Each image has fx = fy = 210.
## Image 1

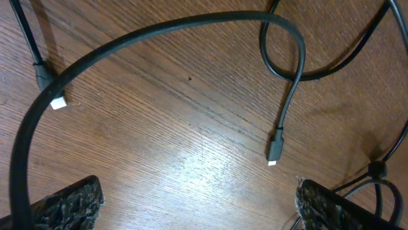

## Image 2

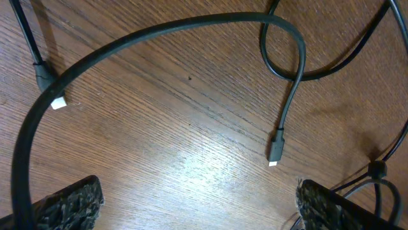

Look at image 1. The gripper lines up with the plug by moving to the right.
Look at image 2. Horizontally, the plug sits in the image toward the right.
